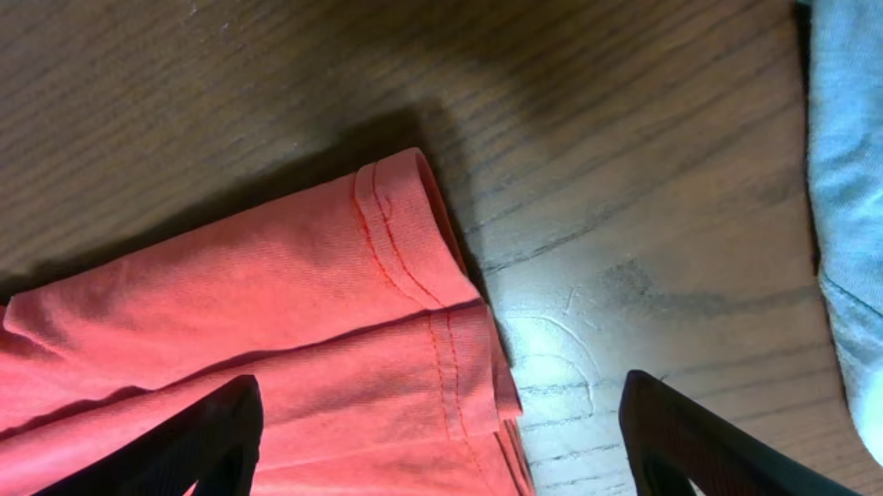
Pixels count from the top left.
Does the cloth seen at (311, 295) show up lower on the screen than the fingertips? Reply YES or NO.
NO
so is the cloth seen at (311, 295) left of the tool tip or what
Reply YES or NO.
YES
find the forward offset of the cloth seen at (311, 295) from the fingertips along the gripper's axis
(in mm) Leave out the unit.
46
